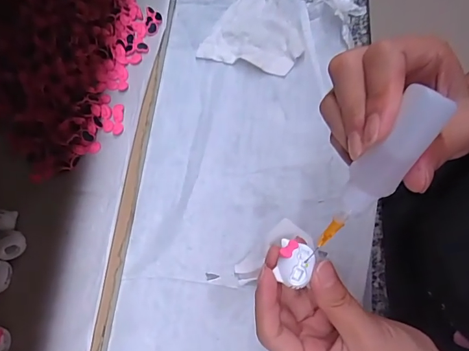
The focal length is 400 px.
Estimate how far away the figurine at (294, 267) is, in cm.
22.0
